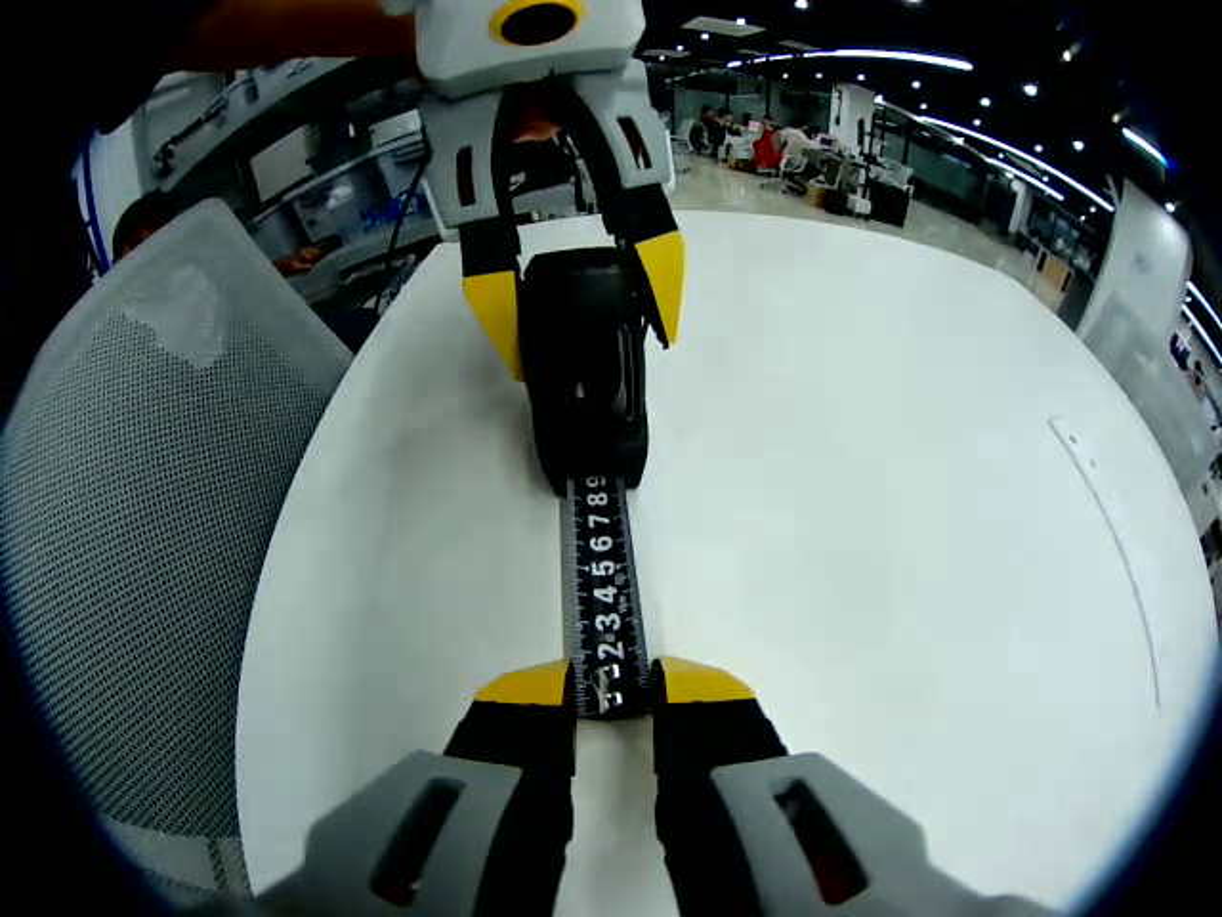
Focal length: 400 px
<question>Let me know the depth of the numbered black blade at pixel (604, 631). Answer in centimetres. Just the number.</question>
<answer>11.9</answer>
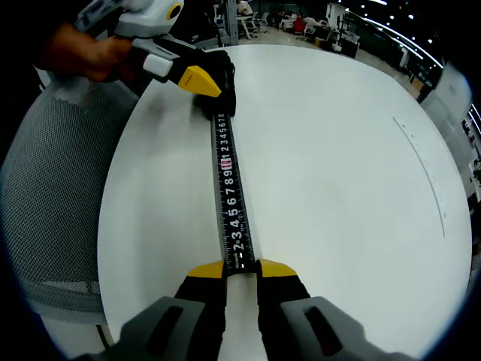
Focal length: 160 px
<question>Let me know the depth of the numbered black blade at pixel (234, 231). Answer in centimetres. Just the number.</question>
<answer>12.0</answer>
